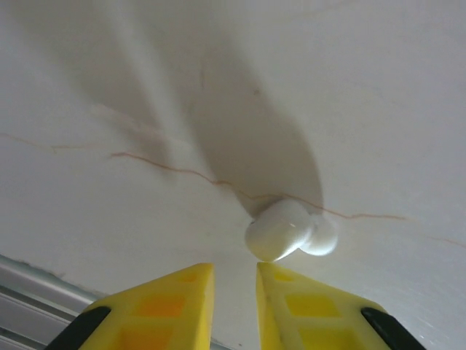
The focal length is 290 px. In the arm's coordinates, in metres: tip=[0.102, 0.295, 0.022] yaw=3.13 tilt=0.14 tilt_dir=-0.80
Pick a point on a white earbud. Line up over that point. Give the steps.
White earbud: pixel (290, 232)
Where the gripper would land: (238, 257)
Offset right in the picture ≈ 0.017 m
Offset up in the picture ≈ 0.016 m
Picture right, in the arm's axes = (cos(yaw), sin(yaw)) = (cos(3.13), sin(3.13)) = (-1.000, 0.012)
Picture up, in the arm's axes = (-sin(yaw), cos(yaw)) = (-0.012, -1.000)
Move = offset right × picture right + offset up × picture up = 0.017 × (-1.000, 0.012) + 0.016 × (-0.012, -1.000) = (-0.017, -0.016) m
New position = tip + move = (0.102, 0.295) + (-0.017, -0.016) = (0.085, 0.279) m
Distance to move = √((-0.017)² + (-0.016)²) = 0.023 m
Lined up to begin with (within 0.02 m)? 0.023 ≥ 0.02, so no
